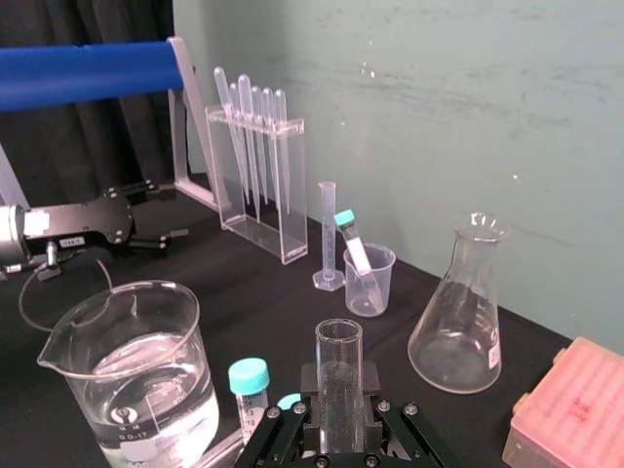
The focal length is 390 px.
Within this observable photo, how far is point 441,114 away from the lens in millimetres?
709

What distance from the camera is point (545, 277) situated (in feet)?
2.188

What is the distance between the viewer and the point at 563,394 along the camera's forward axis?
282mm

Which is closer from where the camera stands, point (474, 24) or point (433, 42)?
point (474, 24)

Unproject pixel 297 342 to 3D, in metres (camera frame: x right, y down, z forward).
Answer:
(-0.016, 0.112, 0.412)

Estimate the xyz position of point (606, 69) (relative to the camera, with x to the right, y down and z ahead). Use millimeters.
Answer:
(392, -225, 508)

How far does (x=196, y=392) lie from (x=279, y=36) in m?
0.936

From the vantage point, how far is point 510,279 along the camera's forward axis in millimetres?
721

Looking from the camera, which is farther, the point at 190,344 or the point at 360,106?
the point at 360,106

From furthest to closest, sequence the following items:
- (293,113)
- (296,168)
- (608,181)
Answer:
(293,113), (608,181), (296,168)

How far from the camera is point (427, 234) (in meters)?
0.832

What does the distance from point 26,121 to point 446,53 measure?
100.6 cm

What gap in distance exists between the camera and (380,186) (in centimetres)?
88.7

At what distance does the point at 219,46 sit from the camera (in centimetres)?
118.8

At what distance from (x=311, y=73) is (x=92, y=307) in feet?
2.650

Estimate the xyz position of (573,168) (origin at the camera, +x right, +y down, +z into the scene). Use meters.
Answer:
(0.395, -0.106, 0.576)

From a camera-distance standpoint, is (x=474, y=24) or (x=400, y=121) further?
(x=400, y=121)

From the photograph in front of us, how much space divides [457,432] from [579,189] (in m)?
0.455

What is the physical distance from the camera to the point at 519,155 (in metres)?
0.629

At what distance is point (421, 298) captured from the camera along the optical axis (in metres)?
0.467

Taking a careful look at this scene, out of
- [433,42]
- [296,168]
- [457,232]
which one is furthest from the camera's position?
[433,42]

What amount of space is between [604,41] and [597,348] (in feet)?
1.380

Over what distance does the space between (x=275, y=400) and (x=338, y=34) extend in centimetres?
76.3
